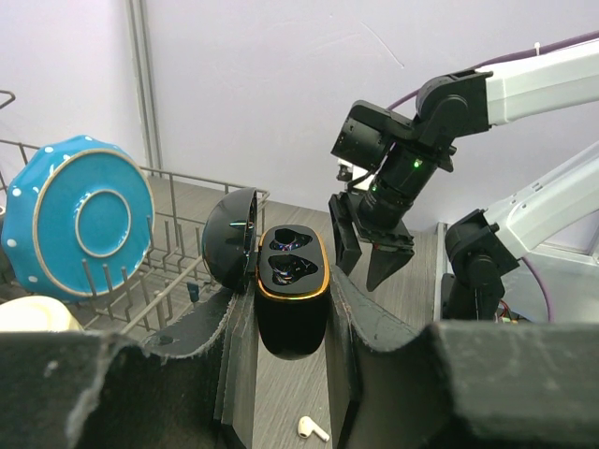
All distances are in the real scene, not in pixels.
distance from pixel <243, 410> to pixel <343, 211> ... 42 cm
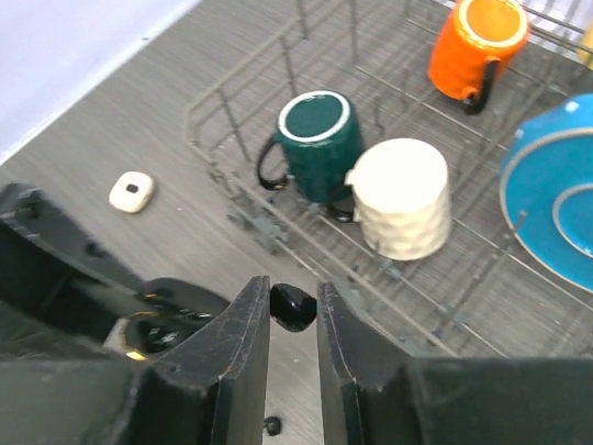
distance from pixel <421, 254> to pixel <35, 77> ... 62 cm
